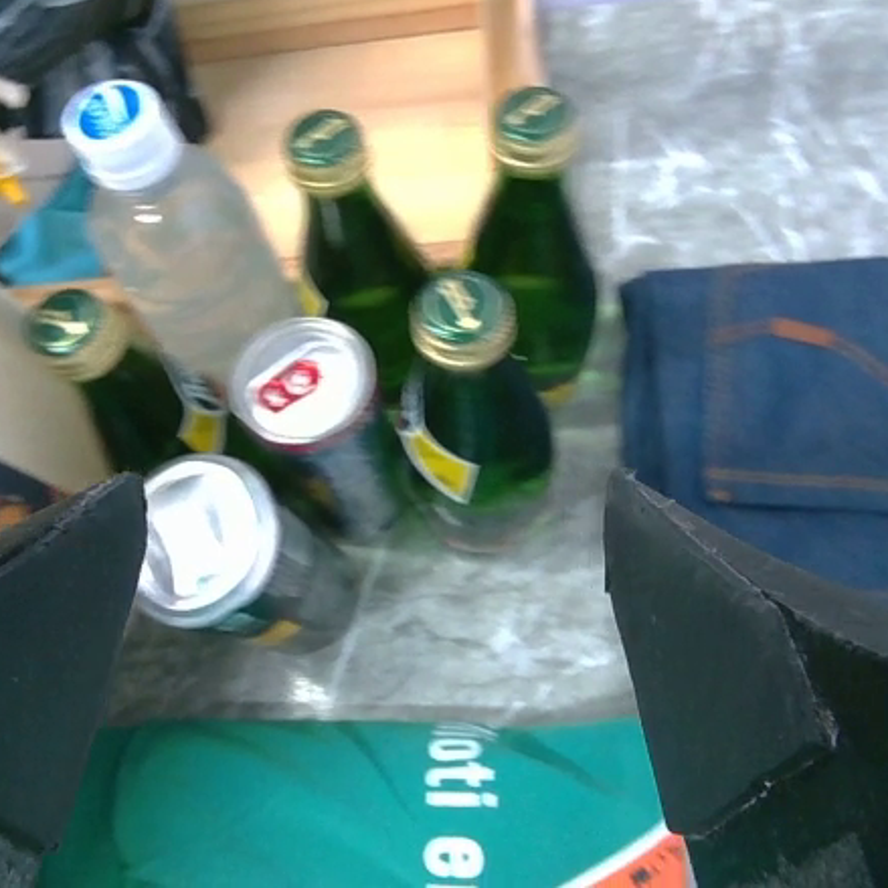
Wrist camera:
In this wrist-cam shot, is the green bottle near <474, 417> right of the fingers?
yes
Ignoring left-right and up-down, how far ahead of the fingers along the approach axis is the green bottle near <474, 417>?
90 millimeters
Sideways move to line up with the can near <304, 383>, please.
30 millimeters left
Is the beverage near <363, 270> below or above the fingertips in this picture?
above
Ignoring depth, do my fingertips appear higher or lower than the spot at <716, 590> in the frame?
higher
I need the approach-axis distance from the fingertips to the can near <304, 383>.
108 millimeters
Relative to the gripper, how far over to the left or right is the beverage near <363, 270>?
10 millimeters left
